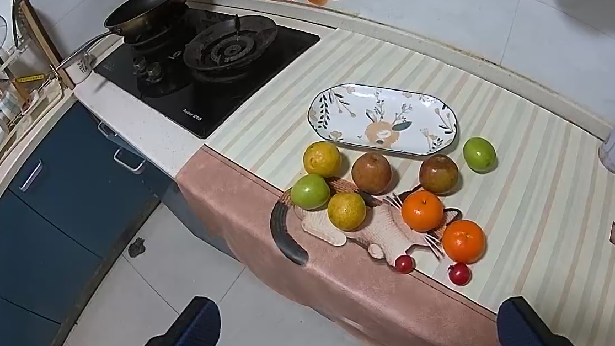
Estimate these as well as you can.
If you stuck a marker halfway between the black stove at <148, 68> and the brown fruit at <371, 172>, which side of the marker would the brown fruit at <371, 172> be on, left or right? right
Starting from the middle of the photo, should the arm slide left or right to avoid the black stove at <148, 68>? right
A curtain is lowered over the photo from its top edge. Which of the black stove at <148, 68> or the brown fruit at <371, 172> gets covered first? the black stove
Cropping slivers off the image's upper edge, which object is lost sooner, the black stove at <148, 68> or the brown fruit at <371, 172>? the black stove
